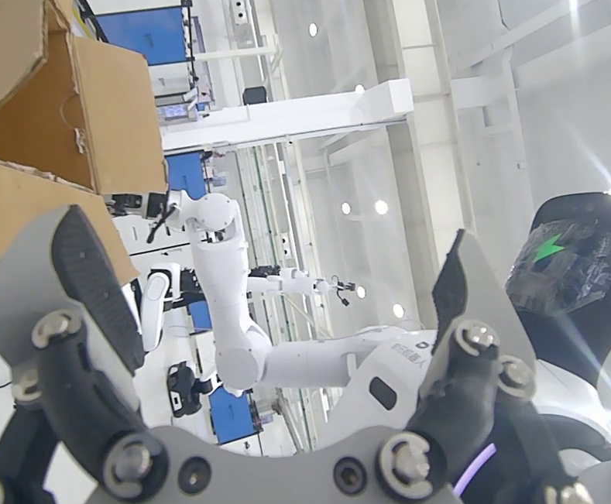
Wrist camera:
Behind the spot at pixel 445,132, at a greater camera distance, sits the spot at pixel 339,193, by 185.5 cm.
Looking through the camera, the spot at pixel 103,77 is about 48.9 cm away.
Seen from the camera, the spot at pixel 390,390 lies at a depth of 49.4 cm.
